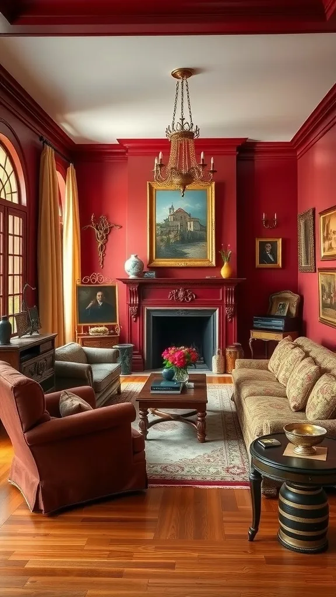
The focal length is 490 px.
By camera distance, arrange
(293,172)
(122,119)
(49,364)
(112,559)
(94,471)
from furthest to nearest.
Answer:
1. (293,172)
2. (122,119)
3. (49,364)
4. (94,471)
5. (112,559)

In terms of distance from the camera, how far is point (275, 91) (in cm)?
599

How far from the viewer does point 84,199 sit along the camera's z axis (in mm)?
8695

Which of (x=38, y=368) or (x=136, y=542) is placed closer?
(x=136, y=542)

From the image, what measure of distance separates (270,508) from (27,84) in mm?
5133

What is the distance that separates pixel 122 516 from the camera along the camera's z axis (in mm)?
3346

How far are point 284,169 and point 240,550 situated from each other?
688cm

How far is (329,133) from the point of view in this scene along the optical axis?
658 cm

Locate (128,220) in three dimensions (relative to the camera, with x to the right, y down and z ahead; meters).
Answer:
(-0.68, -1.33, 8.40)

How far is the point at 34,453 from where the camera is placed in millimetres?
3344

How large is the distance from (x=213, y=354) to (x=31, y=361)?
13.1ft

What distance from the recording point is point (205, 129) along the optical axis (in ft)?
24.8

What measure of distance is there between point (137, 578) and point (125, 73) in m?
4.85

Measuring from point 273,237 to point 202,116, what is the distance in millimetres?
2569

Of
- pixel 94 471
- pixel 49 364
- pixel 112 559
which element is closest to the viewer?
pixel 112 559

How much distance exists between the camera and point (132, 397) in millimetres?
6512

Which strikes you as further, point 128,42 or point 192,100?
point 192,100

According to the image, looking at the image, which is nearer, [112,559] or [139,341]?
[112,559]

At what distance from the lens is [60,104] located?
6.46 m

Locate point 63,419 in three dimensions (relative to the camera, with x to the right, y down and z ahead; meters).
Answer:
(-0.72, 0.84, 3.40)

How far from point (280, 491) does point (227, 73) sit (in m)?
4.34

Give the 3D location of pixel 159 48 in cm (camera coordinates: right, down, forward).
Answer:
(-8, -241, 473)

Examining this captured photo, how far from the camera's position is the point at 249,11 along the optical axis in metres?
4.04
